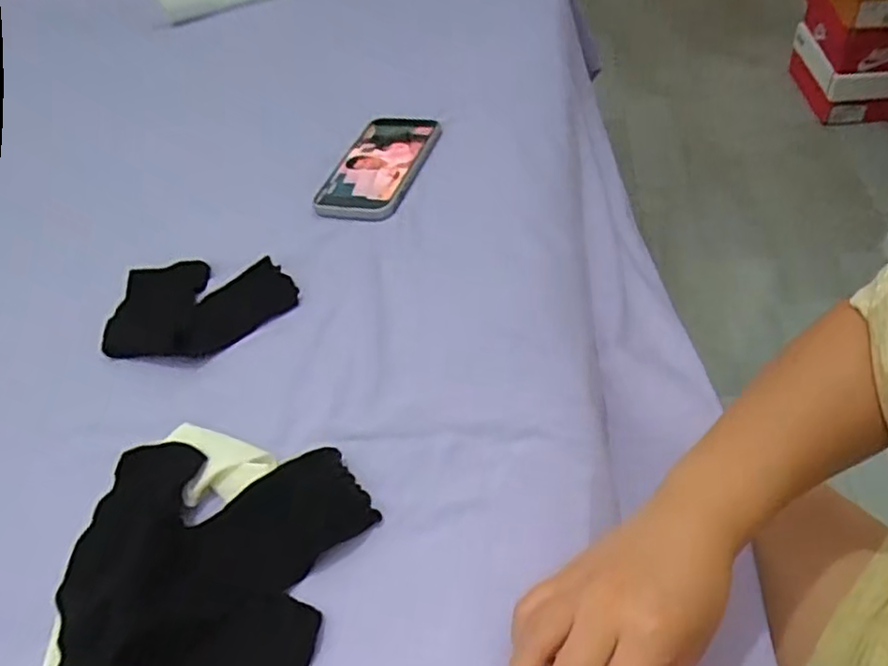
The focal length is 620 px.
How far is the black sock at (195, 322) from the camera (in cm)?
49.2
